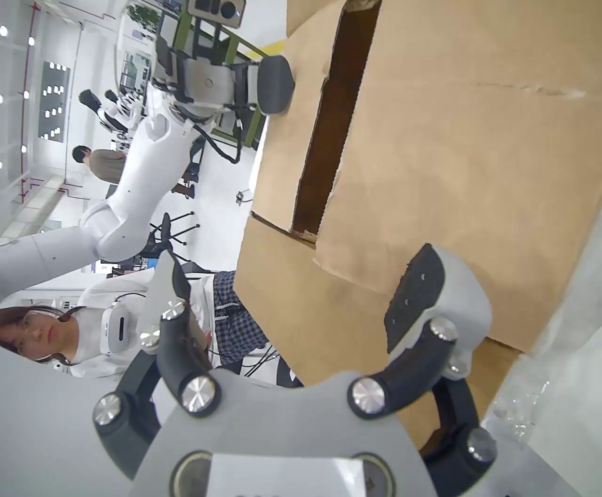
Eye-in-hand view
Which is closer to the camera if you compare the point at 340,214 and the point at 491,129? point at 491,129
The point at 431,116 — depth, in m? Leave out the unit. 0.133
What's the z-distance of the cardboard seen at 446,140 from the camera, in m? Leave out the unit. 0.126
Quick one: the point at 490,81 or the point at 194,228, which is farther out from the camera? point at 194,228
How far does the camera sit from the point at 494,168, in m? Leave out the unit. 0.108
